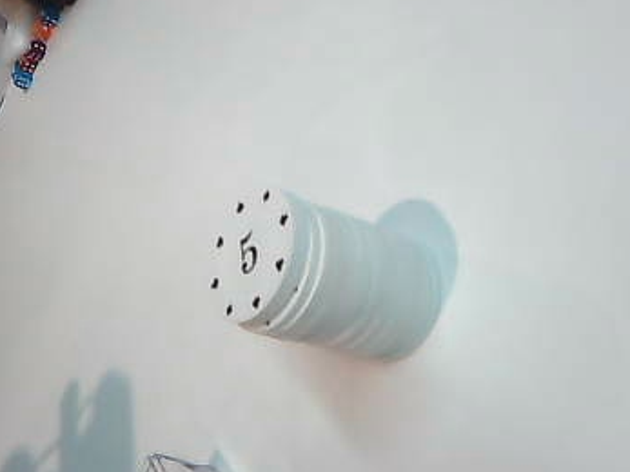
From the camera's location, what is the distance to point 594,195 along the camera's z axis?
211 millimetres

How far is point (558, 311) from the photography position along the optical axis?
21.0 cm

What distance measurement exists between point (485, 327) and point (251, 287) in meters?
0.06

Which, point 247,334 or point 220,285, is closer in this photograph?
point 220,285

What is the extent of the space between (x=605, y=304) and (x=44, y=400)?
327mm

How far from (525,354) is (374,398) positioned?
53 millimetres

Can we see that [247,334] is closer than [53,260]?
Yes

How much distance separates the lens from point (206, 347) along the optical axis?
330mm

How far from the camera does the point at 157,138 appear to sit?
0.42 meters

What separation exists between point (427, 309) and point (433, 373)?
1.7 cm

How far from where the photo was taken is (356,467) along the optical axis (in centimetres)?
24.8

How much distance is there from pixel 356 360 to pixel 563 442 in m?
0.07

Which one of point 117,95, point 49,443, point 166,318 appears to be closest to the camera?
point 166,318

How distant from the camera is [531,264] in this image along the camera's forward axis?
22.0 cm

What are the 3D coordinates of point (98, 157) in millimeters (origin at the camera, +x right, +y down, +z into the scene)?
(-127, -46, 476)

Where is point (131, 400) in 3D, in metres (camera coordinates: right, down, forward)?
(-0.082, 0.073, 0.365)

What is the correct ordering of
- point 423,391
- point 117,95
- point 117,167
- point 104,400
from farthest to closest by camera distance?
1. point 117,95
2. point 117,167
3. point 104,400
4. point 423,391

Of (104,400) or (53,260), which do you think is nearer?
(104,400)

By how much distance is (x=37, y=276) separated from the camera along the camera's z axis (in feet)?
1.64

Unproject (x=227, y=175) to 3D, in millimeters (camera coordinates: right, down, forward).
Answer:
(-37, -26, 353)

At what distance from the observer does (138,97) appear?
0.45 metres

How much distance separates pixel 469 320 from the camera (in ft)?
0.76

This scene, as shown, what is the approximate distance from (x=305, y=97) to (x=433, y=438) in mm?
147
